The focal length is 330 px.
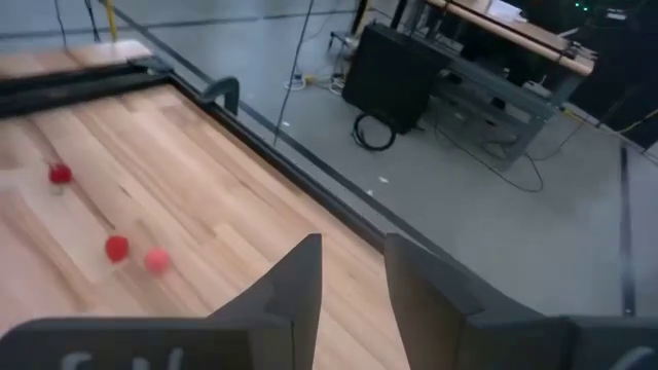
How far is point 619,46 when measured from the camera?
310.3 cm

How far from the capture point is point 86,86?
21.33 inches

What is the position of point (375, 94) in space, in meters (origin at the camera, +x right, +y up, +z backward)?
(0.362, 0.677, -2.426)

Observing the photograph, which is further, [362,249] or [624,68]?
[624,68]

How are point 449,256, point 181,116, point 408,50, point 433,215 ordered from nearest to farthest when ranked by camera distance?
point 181,116, point 449,256, point 433,215, point 408,50

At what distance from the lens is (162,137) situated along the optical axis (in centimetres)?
52.8

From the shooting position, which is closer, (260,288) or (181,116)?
(260,288)

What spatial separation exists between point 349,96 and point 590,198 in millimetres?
2074

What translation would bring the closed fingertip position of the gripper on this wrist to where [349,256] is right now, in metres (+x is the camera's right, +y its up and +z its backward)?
(0.021, -0.079, -0.355)

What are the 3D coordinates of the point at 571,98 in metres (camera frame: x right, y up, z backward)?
(2.624, 0.949, -3.523)

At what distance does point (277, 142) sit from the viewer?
1998 mm

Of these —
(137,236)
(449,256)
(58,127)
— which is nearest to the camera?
(137,236)

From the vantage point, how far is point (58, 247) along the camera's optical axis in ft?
1.176

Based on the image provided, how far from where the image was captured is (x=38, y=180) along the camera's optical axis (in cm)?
41.0

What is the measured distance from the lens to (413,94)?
2.271 m

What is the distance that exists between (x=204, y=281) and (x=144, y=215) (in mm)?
121

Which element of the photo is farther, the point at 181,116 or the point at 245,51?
the point at 245,51

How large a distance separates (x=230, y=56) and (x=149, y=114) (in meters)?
2.355

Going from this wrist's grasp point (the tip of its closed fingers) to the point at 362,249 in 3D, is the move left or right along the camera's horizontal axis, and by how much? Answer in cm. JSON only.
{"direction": "right", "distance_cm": 4.2}

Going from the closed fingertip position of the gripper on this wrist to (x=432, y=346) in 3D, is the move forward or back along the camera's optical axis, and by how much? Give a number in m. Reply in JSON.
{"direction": "back", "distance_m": 0.038}

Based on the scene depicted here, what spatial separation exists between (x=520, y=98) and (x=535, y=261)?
1.050m

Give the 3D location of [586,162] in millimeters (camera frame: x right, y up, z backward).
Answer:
(2435, 223, -3076)

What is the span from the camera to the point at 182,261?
0.387 m

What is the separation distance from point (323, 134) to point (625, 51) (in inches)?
122.99

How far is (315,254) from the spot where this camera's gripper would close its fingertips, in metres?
0.026

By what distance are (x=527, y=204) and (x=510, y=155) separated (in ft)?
1.318

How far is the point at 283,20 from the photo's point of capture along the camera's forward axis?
3.585 metres
